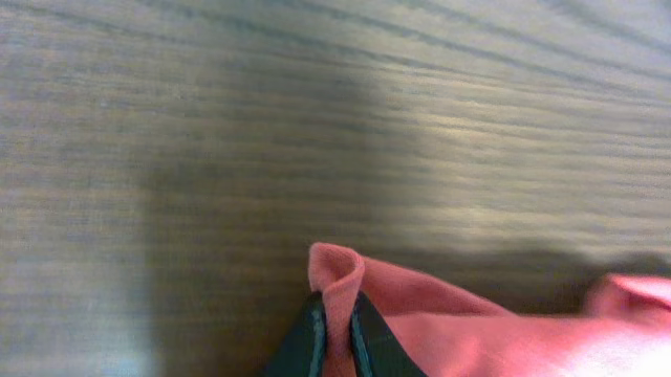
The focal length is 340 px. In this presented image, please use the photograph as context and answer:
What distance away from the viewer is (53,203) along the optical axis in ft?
0.341

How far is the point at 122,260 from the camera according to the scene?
10.7 cm

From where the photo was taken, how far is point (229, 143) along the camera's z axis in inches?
4.65

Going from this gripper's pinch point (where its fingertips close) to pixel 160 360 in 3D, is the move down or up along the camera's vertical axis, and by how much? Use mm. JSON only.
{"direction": "down", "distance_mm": 21}

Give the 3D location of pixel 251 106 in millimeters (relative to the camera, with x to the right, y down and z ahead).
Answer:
(-31, -29, 121)

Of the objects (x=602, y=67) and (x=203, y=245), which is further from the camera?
(x=602, y=67)

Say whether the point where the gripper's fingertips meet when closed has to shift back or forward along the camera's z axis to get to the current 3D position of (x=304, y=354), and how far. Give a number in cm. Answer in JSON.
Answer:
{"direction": "back", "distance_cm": 3.4}

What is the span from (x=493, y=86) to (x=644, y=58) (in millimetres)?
91

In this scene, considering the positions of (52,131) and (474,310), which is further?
(474,310)

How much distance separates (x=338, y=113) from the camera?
12.8 centimetres

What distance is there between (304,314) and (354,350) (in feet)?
0.045

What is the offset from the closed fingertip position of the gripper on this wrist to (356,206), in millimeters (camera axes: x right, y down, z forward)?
(8, -27, 32)

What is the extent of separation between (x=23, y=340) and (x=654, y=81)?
10.95 inches

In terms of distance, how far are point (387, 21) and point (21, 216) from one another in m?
0.142

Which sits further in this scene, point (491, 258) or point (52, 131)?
point (491, 258)

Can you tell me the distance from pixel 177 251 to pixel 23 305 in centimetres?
4.4

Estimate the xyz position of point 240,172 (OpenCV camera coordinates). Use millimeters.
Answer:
(-34, -6, 118)

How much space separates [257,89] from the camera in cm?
12.2

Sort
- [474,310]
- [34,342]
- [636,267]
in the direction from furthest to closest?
[636,267]
[474,310]
[34,342]

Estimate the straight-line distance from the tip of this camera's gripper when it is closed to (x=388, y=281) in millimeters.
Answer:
32

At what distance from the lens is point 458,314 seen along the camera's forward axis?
126 mm

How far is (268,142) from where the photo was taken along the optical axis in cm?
12.1

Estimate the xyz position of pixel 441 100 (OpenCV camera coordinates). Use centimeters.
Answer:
(4.2, -3.7, 13.9)

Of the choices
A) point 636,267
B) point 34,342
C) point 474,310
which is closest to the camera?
point 34,342

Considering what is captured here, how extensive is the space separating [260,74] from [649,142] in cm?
18.6

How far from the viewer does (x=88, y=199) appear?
10.6cm

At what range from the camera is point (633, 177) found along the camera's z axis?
160 mm
